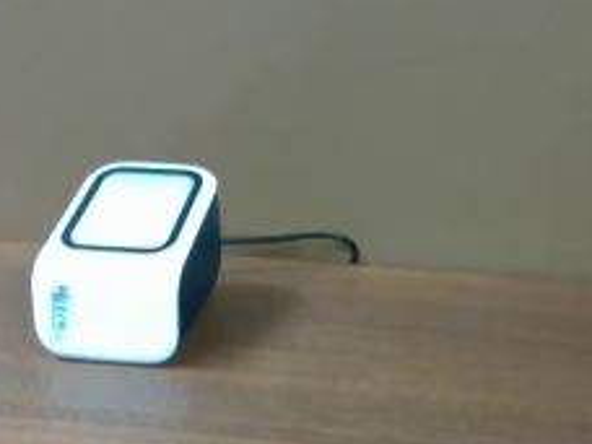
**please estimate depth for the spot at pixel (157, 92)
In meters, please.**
The depth is 0.639 m.

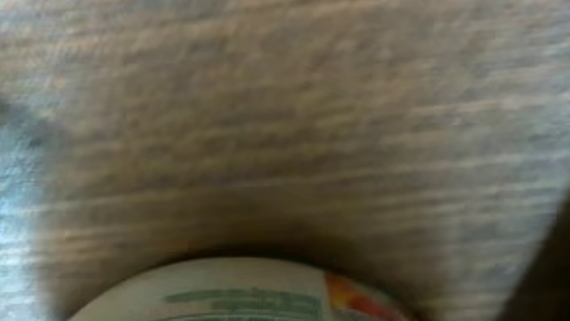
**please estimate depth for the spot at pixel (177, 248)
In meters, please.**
The depth is 0.093 m.

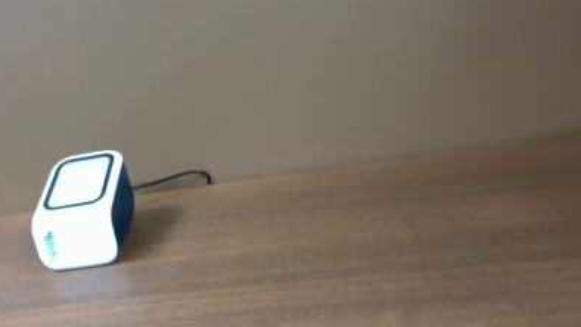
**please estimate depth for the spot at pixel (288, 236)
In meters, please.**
The depth is 0.485 m.

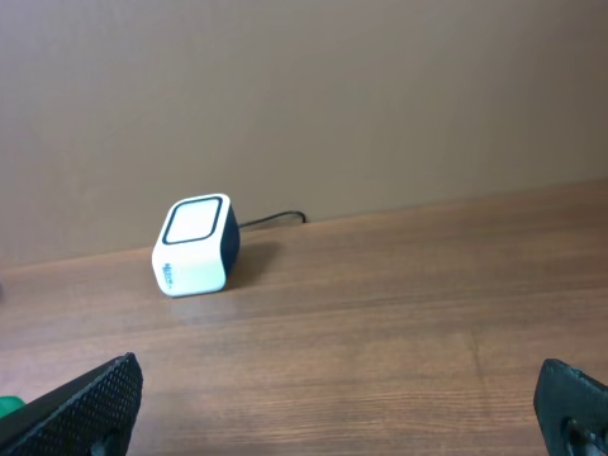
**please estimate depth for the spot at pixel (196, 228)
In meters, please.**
The depth is 0.533 m.

